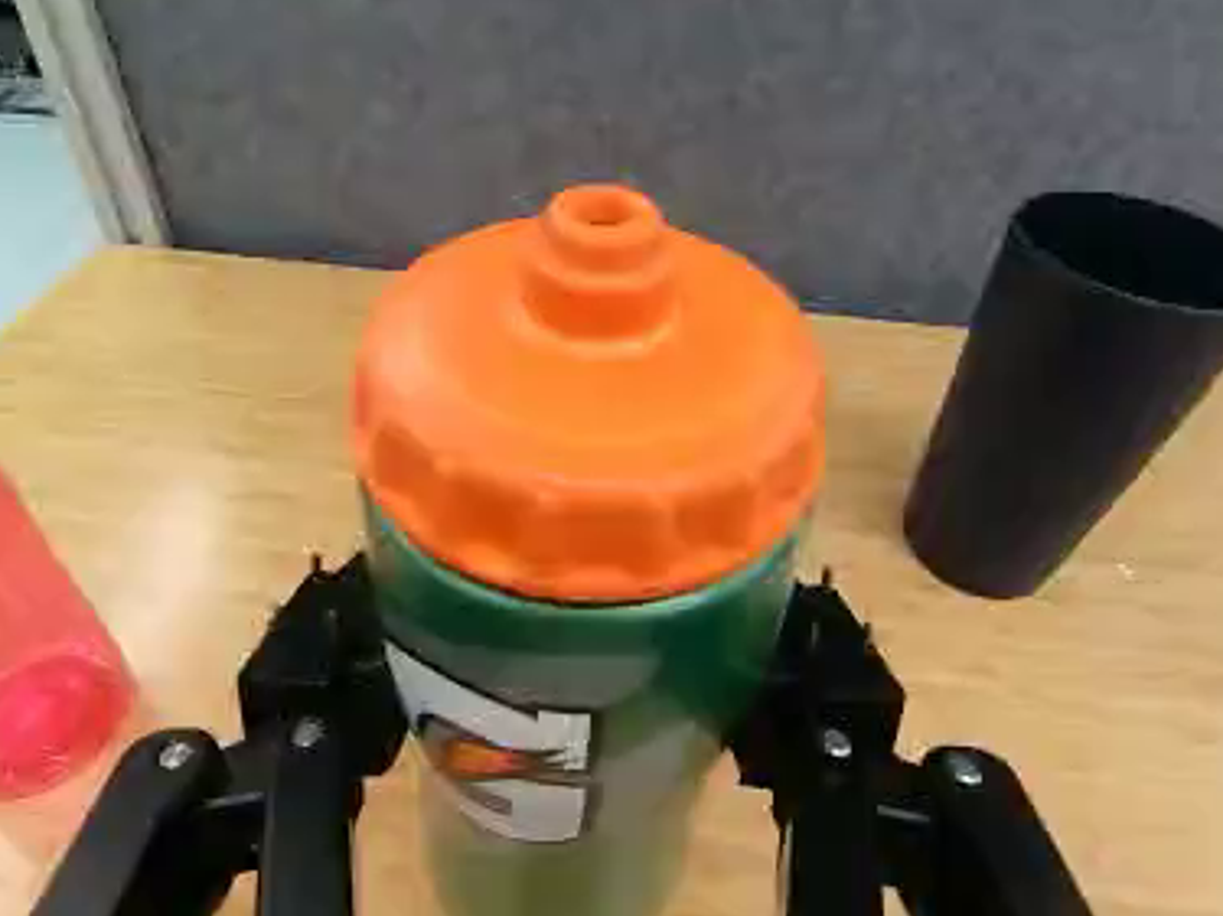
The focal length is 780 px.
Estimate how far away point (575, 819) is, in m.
0.134
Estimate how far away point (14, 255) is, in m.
1.892
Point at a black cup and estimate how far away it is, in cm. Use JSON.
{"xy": [1120, 301], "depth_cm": 25.5}
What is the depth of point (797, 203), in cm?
52.1
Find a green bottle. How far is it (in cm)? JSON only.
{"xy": [585, 415], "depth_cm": 9.4}
